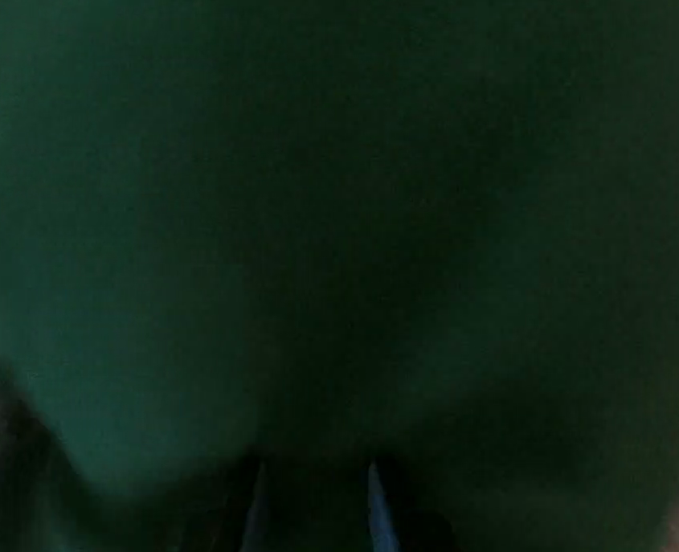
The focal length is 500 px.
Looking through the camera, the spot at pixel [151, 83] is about 9.5 cm away.
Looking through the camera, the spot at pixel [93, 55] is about 9.6 cm away.
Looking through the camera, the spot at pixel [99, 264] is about 10.7 cm away.
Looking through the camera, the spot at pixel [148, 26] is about 9.2 cm away.
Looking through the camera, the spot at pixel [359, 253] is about 9.6 cm away.
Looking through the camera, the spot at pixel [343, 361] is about 10.0 cm away.
